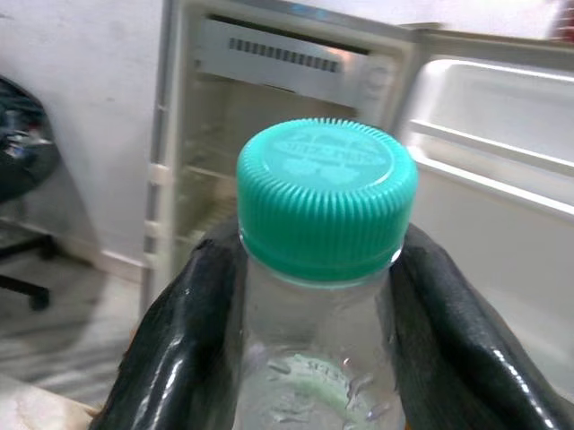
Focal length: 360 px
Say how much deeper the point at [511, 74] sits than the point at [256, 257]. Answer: by 37.4 cm
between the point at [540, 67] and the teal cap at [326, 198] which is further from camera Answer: The point at [540, 67] is deeper.
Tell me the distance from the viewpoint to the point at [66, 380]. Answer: Estimated at 95.3 cm.
